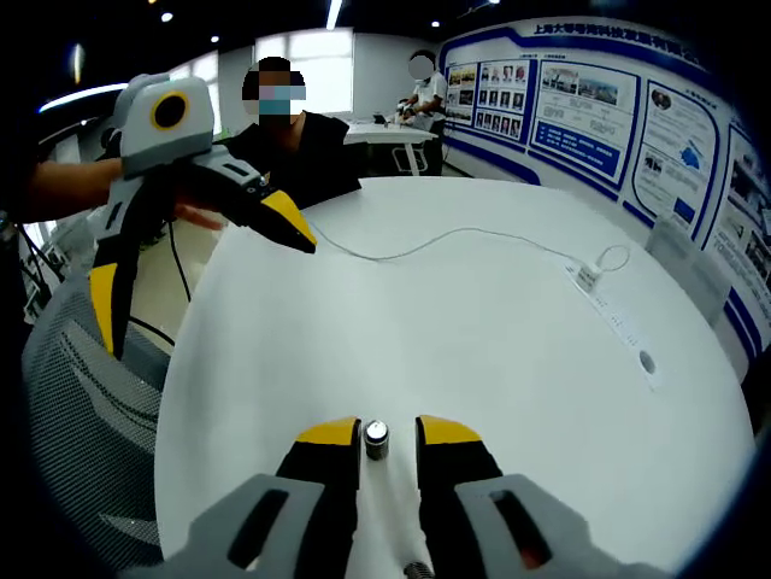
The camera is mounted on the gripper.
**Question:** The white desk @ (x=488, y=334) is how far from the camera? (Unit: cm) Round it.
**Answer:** 25

